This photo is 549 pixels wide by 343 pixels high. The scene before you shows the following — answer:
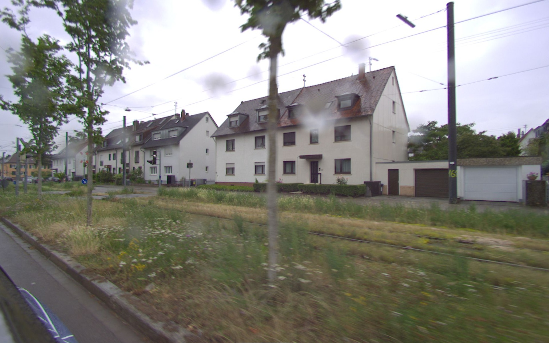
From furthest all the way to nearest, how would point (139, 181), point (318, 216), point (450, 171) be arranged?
point (139, 181) > point (450, 171) > point (318, 216)

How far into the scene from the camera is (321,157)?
25652mm

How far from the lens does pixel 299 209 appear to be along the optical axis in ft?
41.0

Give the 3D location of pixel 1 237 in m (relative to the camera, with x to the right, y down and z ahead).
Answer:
(-6.58, 1.59, 6.98)

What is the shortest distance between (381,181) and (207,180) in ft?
95.0

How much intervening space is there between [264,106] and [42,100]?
10.5 metres

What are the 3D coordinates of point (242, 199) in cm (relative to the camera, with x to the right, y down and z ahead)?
(-153, 155, 1585)

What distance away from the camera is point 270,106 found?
3075mm

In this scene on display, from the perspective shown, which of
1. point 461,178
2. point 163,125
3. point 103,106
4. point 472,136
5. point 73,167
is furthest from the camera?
point 73,167

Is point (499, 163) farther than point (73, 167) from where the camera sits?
No

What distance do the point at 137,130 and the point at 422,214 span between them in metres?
58.5

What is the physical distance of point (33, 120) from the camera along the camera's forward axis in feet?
33.0

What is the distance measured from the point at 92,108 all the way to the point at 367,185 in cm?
1865

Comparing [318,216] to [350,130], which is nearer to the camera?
[318,216]

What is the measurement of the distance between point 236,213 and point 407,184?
1559cm

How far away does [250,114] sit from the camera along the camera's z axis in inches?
1384

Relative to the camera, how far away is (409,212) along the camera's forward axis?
1038 cm

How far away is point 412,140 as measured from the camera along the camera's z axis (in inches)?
1146

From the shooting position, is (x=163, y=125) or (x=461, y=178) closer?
(x=461, y=178)

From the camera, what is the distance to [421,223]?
9.23 m

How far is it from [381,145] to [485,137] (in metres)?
7.81

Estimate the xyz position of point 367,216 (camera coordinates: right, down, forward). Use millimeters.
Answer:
(3574, 1657, 10533)

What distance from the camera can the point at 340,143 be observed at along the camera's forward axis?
970 inches
